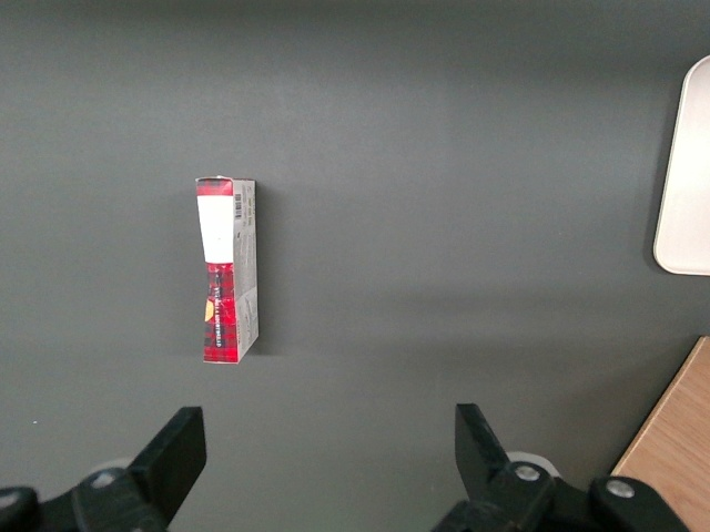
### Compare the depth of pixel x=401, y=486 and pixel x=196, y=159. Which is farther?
pixel x=401, y=486

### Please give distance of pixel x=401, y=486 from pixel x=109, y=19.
0.700 m

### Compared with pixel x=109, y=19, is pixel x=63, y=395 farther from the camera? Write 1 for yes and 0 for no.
1

